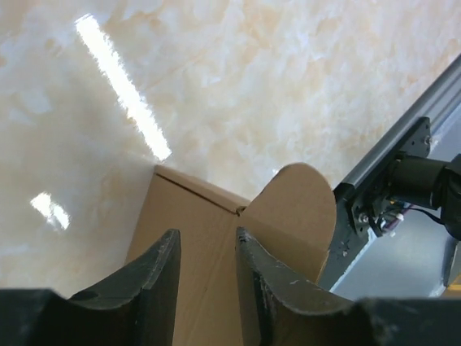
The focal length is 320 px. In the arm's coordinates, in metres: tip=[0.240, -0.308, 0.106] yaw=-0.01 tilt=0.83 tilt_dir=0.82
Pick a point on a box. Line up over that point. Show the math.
Box: at (292, 216)
Going straight down, the gripper lands at: (129, 192)
Offset right in the image: about 0.031 m
Offset up in the image: about 0.010 m (measured in the arm's xy plane; from this camera angle, the point appears below the landing spot)
Image right, in the arm's axes = (cos(yaw), sin(yaw)) = (cos(-0.01), sin(-0.01)) = (1.000, -0.010)
Image up, in the arm's axes = (-sin(yaw), cos(yaw)) = (0.010, 1.000)
Move = offset right * image right + offset up * image up = 0.031 * (1.000, -0.010) + 0.010 * (0.010, 1.000) = (0.031, 0.010) m
New position = tip + move = (0.240, -0.308) + (0.031, 0.010) = (0.271, -0.298) m
Length of the move = sqrt(0.031^2 + 0.010^2) = 0.033 m
Lined up before the move (within 0.02 m)? 0.033 >= 0.02, so no
